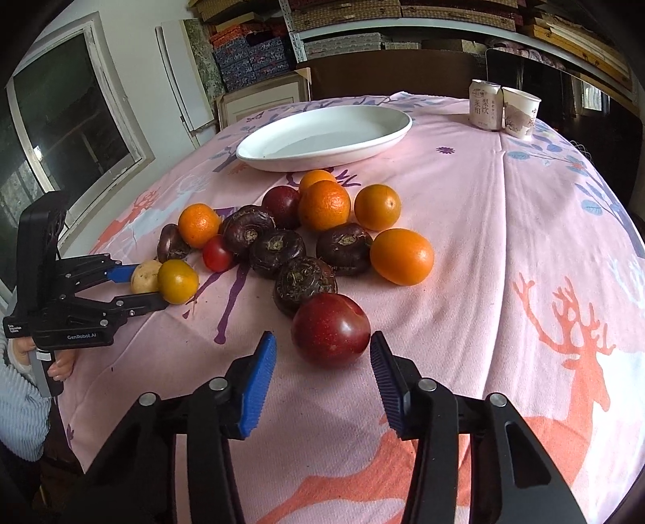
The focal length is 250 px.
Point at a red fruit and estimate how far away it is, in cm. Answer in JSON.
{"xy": [330, 328], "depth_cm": 10.9}
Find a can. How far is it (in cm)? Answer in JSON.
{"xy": [487, 97], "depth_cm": 26.4}
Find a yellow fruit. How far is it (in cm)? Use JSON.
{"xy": [177, 281], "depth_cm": 17.6}
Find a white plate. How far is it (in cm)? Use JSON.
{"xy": [325, 137], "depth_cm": 34.7}
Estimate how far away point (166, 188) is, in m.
0.385
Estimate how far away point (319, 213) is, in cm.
17.9
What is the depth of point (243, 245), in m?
0.188
